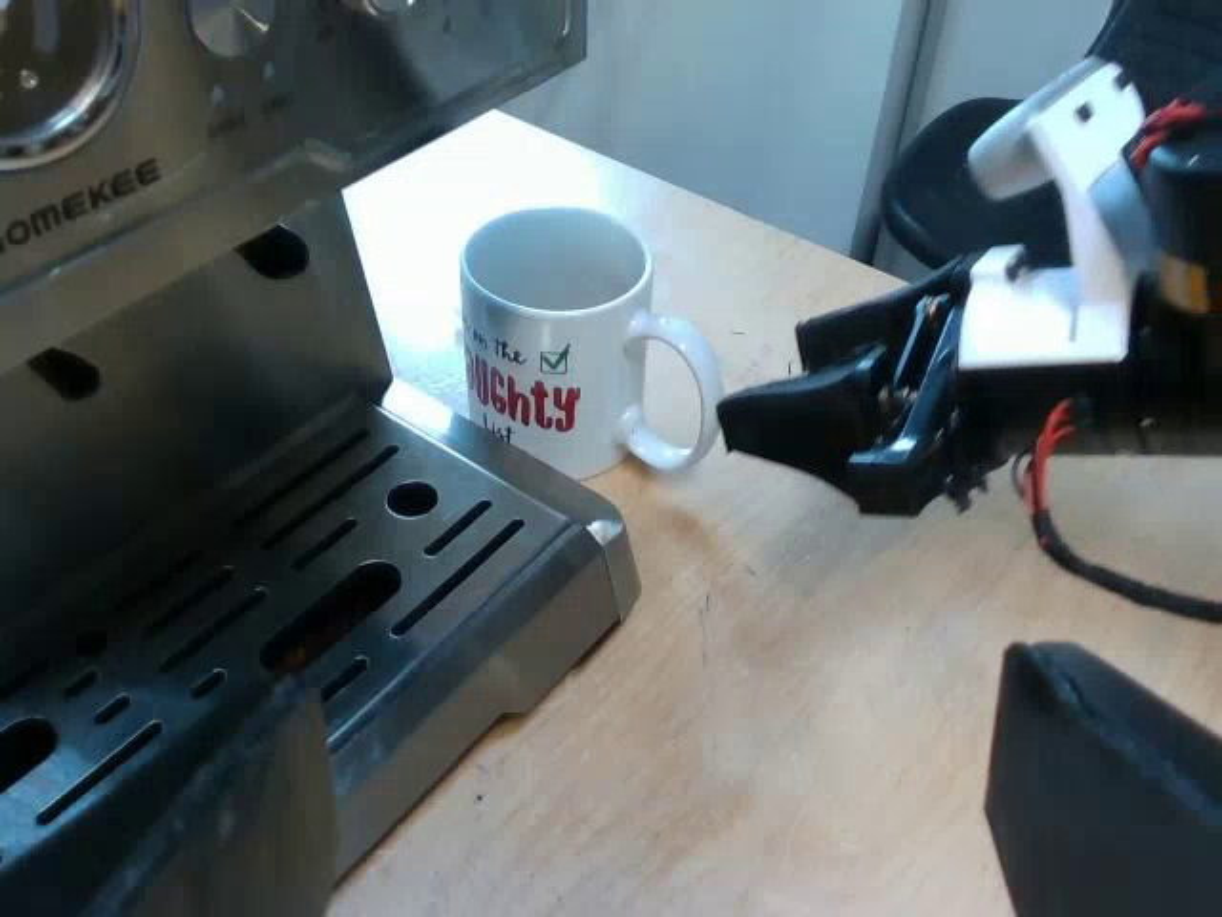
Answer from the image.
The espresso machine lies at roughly 15 in from the camera.
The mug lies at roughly 18 in from the camera.
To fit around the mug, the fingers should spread 4 in.
